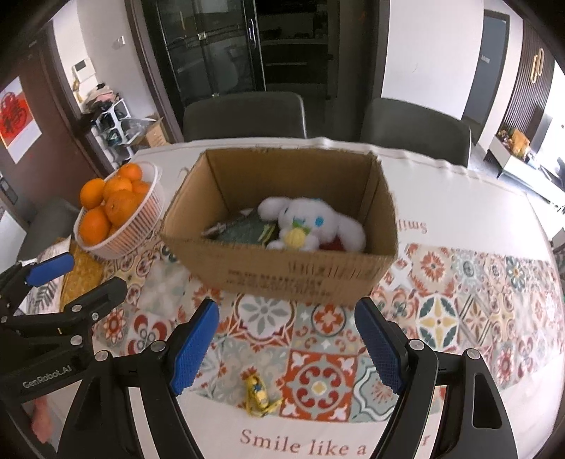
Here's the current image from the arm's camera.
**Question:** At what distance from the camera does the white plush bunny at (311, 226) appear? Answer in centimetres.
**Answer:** 25.4

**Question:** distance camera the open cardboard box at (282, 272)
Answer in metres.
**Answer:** 0.211

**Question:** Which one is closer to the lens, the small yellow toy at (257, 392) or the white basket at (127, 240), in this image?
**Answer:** small yellow toy

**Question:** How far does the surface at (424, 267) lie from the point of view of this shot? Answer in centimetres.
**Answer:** 31.4

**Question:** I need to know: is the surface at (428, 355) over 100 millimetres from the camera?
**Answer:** No

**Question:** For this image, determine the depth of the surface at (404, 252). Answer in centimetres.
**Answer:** 33.3

